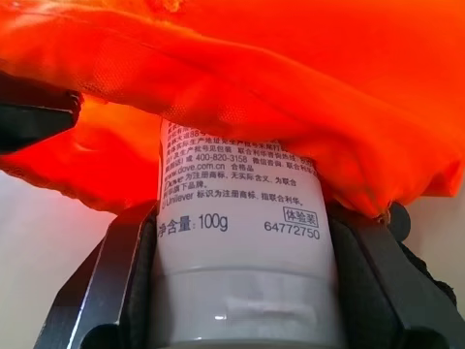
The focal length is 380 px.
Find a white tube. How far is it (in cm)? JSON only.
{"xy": [245, 299], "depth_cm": 6.3}
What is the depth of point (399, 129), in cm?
7.7
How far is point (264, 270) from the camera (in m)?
0.065
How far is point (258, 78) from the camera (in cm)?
6.9
